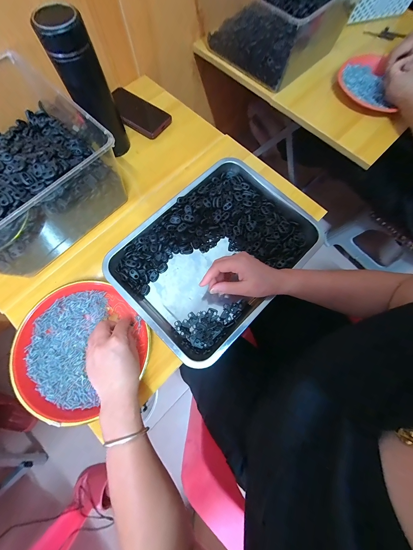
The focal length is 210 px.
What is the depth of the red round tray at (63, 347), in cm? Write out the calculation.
Opposite edges: (22, 405), (127, 303)
Actual size ≈ 25.2 cm
Size in pixels = √((127 − 22)² + (405 − 303)²) = 146 px
Depth = focal length × actual size ÷ size in pixels = 210 × 25.2 ÷ 146 = 36.2 cm
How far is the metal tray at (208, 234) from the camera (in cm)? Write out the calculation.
Opposite edges: (147, 323), (280, 191)
Actual size ≈ 34.5 cm
Size in pixels = √((280 − 147)² + (323 − 191)²) = 187 px
Depth = focal length × actual size ÷ size in pixels = 210 × 34.5 ÷ 187 = 38.7 cm
